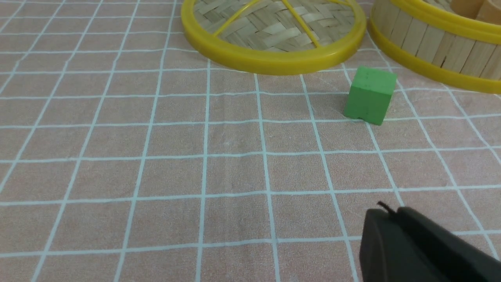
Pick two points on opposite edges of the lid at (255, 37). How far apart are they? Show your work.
Physical size ≈ 19.2 cm
Edge pixels: (186, 37), (362, 37)
Size in the image = 362 - 186 = 176 px
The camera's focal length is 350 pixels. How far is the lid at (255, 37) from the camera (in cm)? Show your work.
Distance from the camera = focal length × physical size / size in the image = 350 × 19.2 / 176 = 38.2 cm
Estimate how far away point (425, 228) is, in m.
0.100
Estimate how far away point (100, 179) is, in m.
0.255
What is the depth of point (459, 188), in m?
0.266
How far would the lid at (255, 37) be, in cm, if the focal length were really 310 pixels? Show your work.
Distance from the camera = focal length × physical size / size in the image = 310 × 19.2 / 176 = 33.8 cm
